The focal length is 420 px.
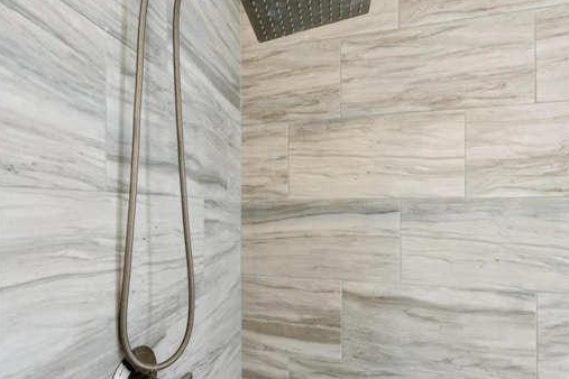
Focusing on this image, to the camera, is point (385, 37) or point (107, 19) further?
point (385, 37)

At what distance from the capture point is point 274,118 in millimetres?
1398

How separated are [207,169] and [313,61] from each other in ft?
1.76

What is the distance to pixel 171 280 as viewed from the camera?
91 cm

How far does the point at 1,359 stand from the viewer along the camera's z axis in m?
0.50

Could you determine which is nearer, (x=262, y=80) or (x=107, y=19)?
(x=107, y=19)

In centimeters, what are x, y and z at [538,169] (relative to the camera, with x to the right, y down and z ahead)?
(69, -5, 120)

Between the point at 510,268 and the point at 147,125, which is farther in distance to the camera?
the point at 510,268

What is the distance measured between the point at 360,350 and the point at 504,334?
15.9 inches

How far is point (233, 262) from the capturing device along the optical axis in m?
1.33

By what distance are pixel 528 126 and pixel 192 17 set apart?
0.95m

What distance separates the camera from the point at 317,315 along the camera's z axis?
1337 millimetres

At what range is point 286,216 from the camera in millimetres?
1370

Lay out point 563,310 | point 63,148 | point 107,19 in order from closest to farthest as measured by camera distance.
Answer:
point 63,148 < point 107,19 < point 563,310

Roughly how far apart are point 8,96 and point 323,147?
3.13 feet

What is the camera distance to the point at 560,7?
3.98 ft

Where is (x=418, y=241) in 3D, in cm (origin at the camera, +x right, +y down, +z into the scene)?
(40, 16, 127)

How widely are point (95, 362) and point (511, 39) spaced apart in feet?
4.31

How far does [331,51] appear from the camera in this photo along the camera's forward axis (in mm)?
1365

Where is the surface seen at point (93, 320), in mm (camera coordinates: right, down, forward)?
(-313, 215, 660)

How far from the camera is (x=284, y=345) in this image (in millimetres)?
1365

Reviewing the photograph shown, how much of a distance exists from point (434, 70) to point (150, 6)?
2.75 feet

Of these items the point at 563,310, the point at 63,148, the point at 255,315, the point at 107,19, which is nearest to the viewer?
the point at 63,148
